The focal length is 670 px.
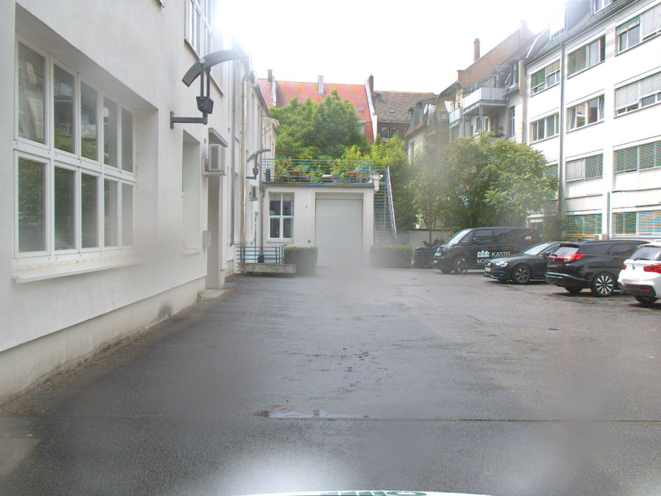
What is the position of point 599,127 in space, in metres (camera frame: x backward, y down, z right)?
(-36.09, -6.23, 14.64)

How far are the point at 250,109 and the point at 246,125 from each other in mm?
715

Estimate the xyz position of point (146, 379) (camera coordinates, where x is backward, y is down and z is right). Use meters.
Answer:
(-6.36, 1.19, -1.74)

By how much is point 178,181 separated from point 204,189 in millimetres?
2495

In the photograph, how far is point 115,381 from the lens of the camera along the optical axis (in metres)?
6.23

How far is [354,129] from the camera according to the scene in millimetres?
64892

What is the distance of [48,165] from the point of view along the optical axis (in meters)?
6.79

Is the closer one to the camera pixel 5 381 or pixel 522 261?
pixel 5 381

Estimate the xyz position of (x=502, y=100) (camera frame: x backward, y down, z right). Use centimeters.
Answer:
(-4819, -1022, 1247)

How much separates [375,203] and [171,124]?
29.9 meters

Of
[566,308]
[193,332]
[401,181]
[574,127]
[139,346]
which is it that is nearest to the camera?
[139,346]

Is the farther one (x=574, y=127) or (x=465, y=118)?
(x=465, y=118)

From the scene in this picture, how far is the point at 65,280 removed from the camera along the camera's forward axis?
6413 millimetres

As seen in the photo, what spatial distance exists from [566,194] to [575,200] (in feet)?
3.98

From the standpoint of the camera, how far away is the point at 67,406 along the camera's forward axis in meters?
5.43

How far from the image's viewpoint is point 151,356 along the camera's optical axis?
24.9 ft

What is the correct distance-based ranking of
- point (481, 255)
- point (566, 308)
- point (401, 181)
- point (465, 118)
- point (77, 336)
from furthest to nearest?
1. point (465, 118)
2. point (401, 181)
3. point (481, 255)
4. point (566, 308)
5. point (77, 336)

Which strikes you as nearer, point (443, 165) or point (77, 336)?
point (77, 336)

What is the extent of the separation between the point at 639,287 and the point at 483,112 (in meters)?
39.5

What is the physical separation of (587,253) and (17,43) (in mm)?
14966

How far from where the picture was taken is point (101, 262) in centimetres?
780

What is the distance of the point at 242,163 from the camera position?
82.6 ft

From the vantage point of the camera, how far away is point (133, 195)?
9.97m
